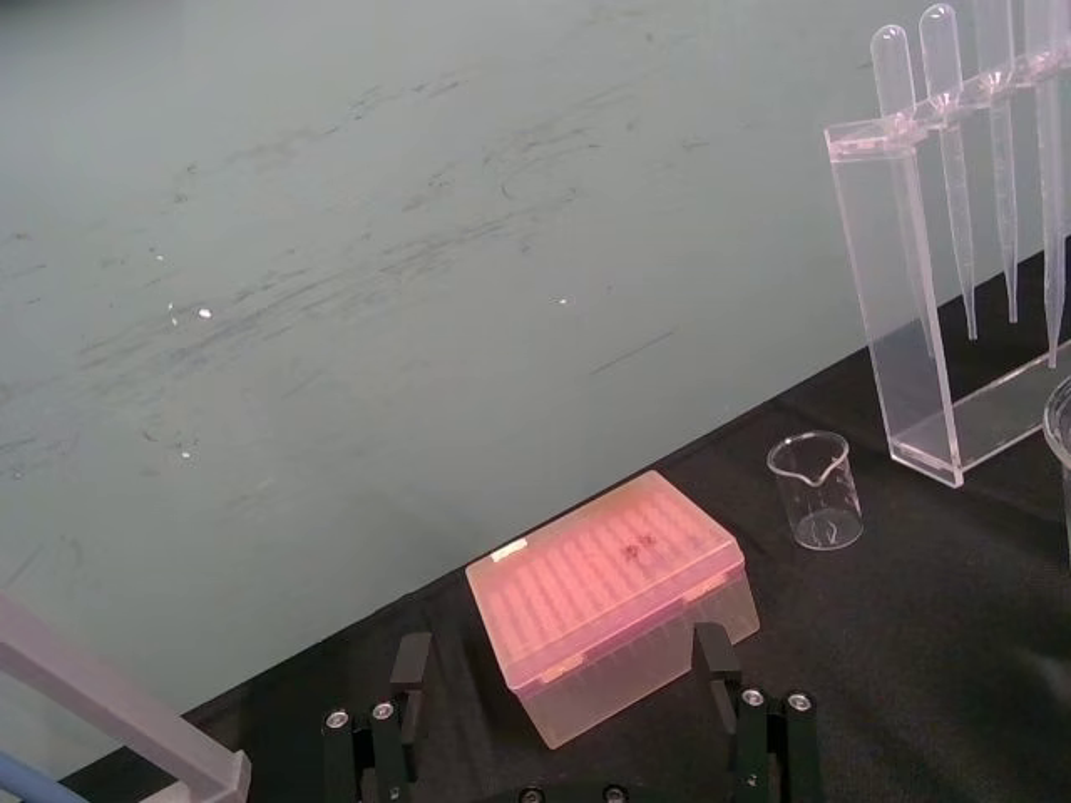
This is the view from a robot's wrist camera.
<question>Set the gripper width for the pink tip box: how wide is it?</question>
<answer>11.6 cm</answer>
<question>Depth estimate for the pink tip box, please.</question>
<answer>30.0 cm</answer>
